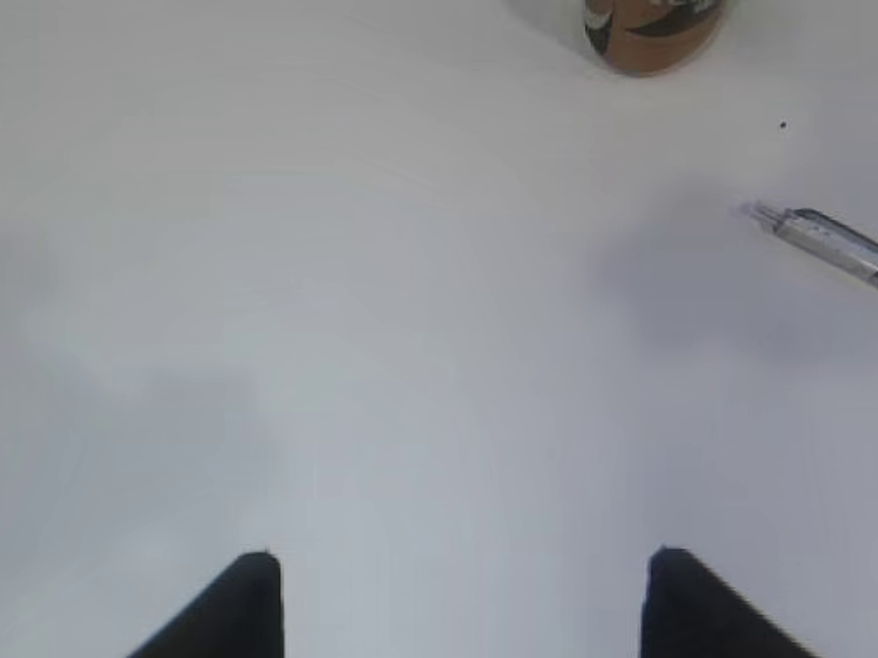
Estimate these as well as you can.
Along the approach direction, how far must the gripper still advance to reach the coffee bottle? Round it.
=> Approx. 26 centimeters
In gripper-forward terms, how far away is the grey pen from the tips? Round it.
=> Approx. 24 centimeters
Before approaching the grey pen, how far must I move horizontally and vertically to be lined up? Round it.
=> 14 centimeters to the right and 1 centimeter up
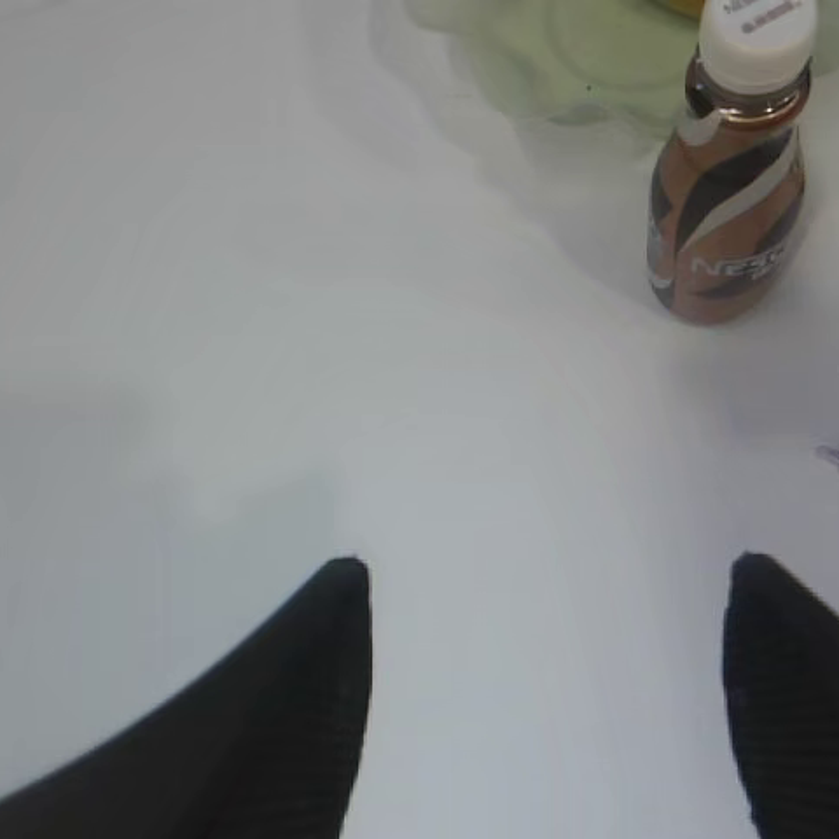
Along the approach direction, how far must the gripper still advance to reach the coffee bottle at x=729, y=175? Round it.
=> Approx. 19 centimeters
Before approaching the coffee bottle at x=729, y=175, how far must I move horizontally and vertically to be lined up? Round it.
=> 6 centimeters to the right and 4 centimeters up
